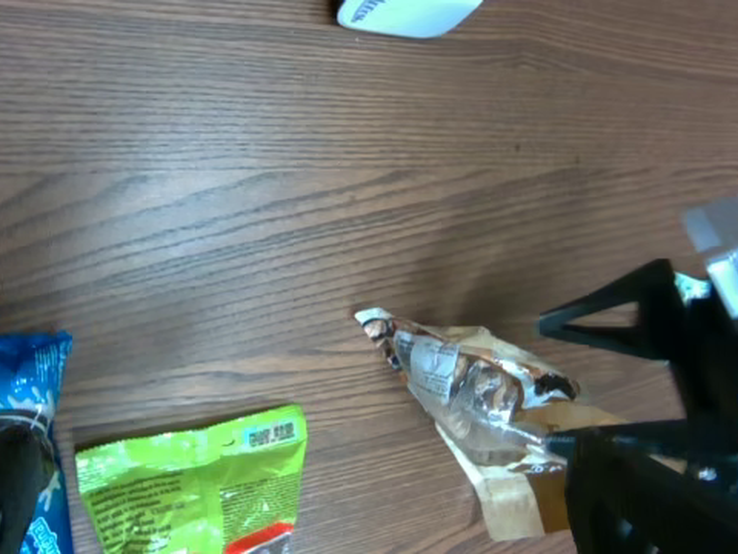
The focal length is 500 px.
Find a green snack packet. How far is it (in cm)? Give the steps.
Position in the image: (189, 491)
Edge pixels: (91, 519), (300, 476)
Size in pixels = √((300 - 91)² + (519 - 476)²) = 213 px
Actual size ≈ 13.3 cm
Depth = focal length · actual size / size in pixels = 500 · 13.3 / 213 = 31.2 cm
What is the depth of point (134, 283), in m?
0.299
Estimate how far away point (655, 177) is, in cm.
46.1
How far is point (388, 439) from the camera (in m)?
0.371
